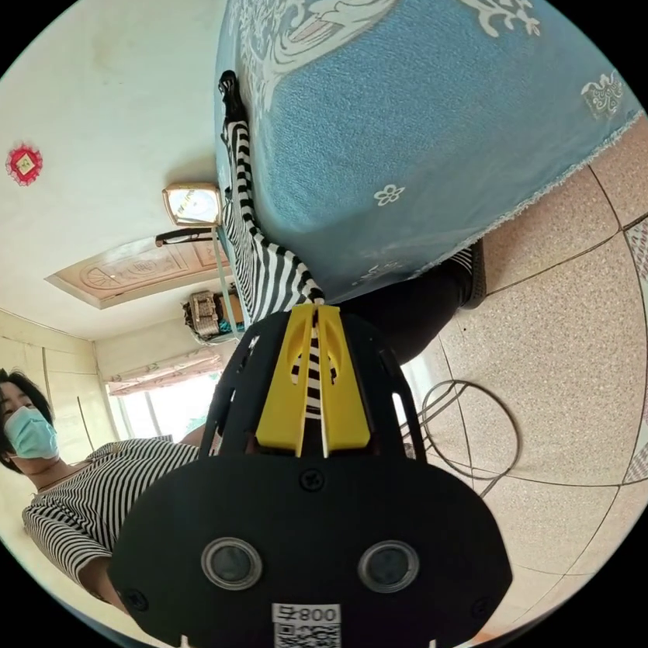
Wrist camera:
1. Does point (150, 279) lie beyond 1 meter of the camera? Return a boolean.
True
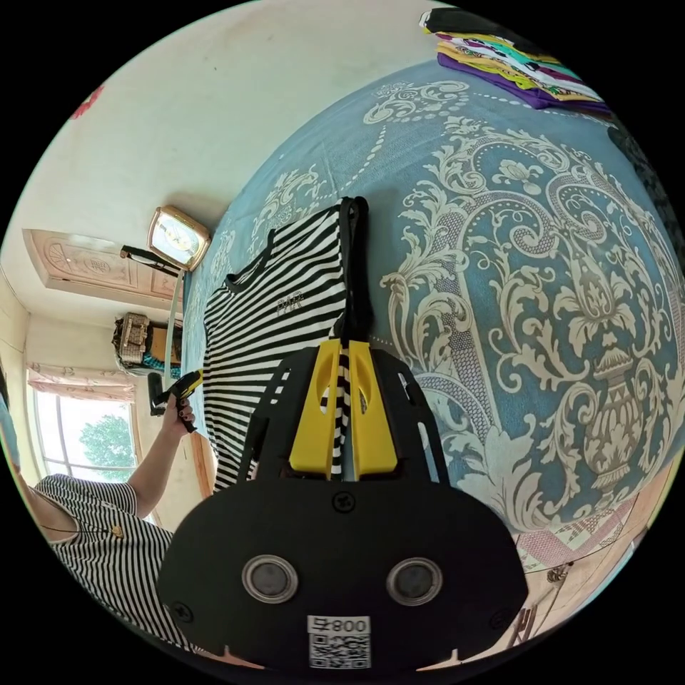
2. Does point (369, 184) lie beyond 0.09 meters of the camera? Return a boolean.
True
